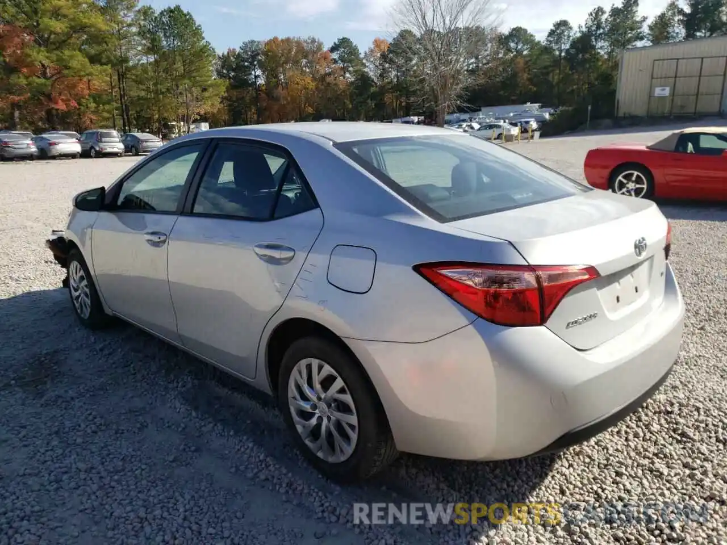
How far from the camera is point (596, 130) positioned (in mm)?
44844

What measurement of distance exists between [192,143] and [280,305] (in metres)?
1.49

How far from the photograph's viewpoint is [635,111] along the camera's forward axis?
4631 cm

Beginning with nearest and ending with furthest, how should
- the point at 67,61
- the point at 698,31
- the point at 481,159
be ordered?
the point at 481,159 → the point at 67,61 → the point at 698,31

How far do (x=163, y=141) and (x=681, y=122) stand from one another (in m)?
38.1

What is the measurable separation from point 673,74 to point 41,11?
47227 mm

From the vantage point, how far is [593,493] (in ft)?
8.82

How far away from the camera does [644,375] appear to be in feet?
8.15

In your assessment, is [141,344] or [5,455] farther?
[141,344]

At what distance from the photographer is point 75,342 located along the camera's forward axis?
4.55m

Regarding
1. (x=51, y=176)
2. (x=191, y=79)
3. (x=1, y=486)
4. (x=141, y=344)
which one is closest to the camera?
(x=1, y=486)

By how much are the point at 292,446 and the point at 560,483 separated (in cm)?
136

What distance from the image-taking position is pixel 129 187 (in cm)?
408

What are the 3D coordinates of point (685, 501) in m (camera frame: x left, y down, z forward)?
(-1.44, 1.02, 2.61)

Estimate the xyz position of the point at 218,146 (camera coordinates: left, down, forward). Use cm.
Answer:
(86, -75, 345)

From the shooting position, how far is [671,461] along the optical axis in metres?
2.90

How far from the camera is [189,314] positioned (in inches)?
134

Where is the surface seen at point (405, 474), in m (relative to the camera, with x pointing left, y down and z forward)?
(-0.20, 0.99, 2.86)

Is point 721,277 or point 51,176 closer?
point 721,277

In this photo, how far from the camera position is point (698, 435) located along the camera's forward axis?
3125 mm

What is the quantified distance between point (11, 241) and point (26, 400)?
5906 mm

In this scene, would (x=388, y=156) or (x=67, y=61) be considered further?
(x=67, y=61)

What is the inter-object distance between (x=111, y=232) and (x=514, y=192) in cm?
276
